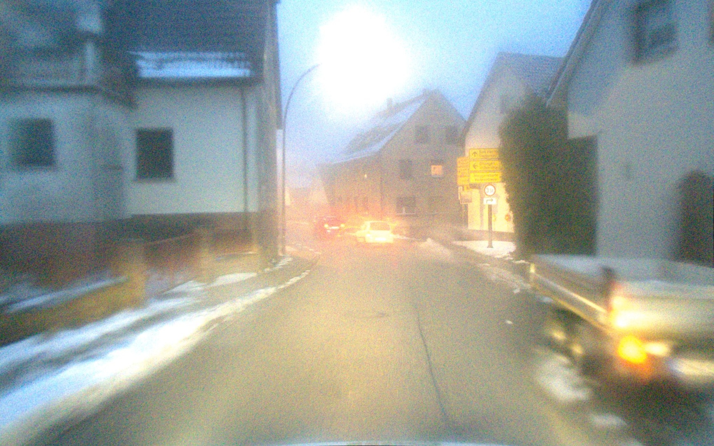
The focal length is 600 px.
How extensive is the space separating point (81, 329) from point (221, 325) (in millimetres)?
1787

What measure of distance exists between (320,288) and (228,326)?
4.83 metres

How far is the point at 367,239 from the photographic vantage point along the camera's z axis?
3252cm

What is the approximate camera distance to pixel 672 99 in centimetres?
1212

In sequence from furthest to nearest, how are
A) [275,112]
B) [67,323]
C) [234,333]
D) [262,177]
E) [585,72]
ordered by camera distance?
[275,112] → [262,177] → [585,72] → [234,333] → [67,323]

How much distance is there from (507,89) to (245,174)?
842 inches

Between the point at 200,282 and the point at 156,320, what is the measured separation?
4540mm

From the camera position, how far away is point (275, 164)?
23.0 metres

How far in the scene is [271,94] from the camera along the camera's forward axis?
22.0 metres

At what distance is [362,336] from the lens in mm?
7886

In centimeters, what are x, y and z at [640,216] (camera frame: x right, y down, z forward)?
(601, -5, 1301)

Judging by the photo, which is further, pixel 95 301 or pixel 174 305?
pixel 174 305

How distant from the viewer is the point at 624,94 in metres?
13.3

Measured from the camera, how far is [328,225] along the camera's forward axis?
1763 inches

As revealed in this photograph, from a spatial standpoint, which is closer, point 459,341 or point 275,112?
point 459,341

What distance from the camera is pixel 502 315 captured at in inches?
388

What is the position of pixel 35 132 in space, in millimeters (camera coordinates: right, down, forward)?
(-7627, -1924, 13987)

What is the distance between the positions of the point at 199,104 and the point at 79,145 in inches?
135

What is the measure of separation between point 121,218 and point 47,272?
24.3 feet

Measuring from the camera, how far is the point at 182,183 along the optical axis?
15231mm

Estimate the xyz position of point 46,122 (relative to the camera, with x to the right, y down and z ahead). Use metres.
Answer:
(-6.60, -1.93, 12.51)

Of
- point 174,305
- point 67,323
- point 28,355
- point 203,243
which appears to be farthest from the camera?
point 203,243

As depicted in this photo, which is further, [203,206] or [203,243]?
[203,206]
